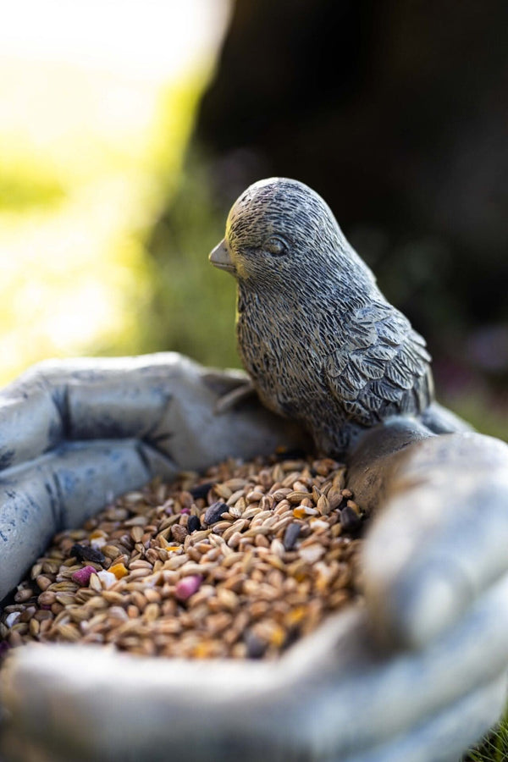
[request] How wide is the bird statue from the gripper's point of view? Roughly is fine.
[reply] 46 mm
